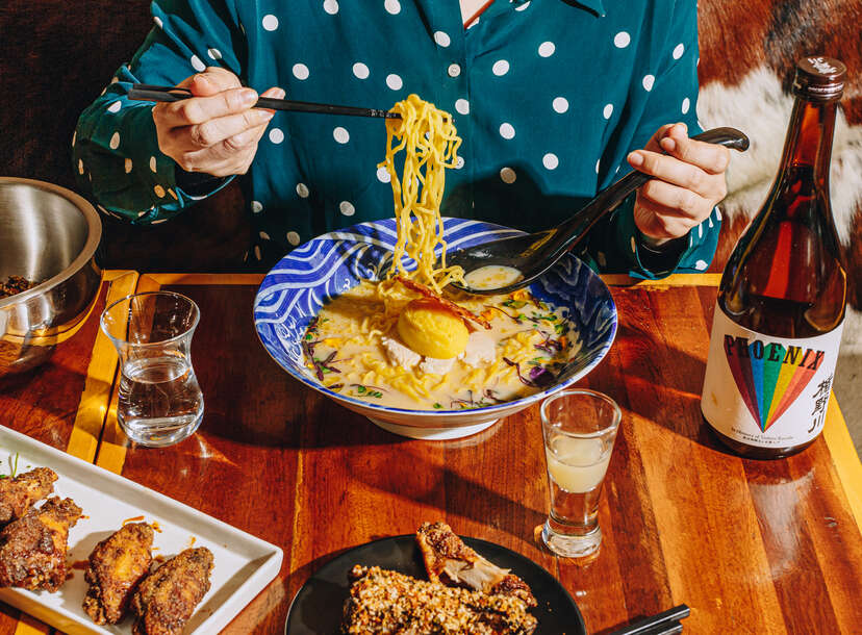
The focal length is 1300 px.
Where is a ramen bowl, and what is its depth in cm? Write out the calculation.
Location: (373, 261)
Opposite edges: (254, 302), (613, 336)
Size in pixels = √((613 - 254)² + (336 - 302)²) = 361 px
Real size ≈ 24.5 cm
Distance from the camera = focal length × real size / size in pixels = 1300 × 24.5 / 361 = 88.2 cm
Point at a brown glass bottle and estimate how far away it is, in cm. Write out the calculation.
Location: (782, 291)
Opposite edges: (754, 457), (822, 57)
Size in pixels = √((822 - 754)² + (457 - 57)²) = 406 px
Real size ≈ 24.2 cm
Distance from the camera = focal length × real size / size in pixels = 1300 × 24.2 / 406 = 77.5 cm
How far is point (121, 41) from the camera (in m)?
1.176
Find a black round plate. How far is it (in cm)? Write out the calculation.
Location: (409, 562)
Opposite edges: (303, 585), (569, 595)
Size in pixels = √((569 - 303)² + (595 - 585)²) = 266 px
Real size ≈ 14.4 cm
Distance from the camera = focal length × real size / size in pixels = 1300 × 14.4 / 266 = 70.4 cm
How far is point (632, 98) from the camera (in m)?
1.021
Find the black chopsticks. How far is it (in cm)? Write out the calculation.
Location: (261, 102)
Opposite edges: (130, 90), (399, 115)
Size in pixels = √((399 - 130)² + (115 - 90)²) = 270 px
Real size ≈ 16.7 cm
Distance from the camera = focal length × real size / size in pixels = 1300 × 16.7 / 270 = 80.4 cm
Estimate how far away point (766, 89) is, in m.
1.165
